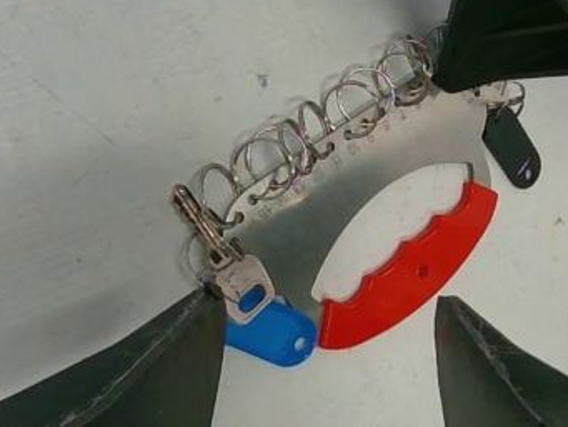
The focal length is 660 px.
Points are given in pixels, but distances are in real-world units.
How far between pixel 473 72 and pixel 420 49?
0.03 metres

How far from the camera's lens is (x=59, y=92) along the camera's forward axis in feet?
0.70

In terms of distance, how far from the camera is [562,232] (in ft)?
1.13

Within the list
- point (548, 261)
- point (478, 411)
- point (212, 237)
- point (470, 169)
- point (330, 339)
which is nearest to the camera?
point (478, 411)

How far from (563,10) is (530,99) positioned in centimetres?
10.9

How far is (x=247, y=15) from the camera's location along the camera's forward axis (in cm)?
24.6

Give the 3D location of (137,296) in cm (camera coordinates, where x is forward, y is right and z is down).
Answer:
(22.8, -4.9, 2.8)

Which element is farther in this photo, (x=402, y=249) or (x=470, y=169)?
(x=470, y=169)

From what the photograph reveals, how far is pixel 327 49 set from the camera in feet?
0.87

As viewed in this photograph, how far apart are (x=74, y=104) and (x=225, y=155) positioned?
0.06m

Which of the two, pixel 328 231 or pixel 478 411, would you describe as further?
pixel 328 231

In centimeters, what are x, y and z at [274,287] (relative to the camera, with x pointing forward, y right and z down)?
(24.9, -0.3, 2.8)

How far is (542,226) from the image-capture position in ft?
1.10

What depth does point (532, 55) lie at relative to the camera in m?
0.25

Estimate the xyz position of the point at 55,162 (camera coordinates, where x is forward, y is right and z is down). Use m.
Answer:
(0.214, -0.071, -0.016)

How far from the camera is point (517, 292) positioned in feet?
1.07

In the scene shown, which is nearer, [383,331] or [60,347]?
[60,347]

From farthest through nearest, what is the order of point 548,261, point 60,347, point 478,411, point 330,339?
point 548,261, point 330,339, point 60,347, point 478,411

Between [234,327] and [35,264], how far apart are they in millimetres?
70

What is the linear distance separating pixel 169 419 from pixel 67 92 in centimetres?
13.6

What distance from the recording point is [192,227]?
23.7 centimetres

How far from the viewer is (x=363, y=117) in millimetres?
274

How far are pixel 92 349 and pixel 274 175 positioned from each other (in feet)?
0.29
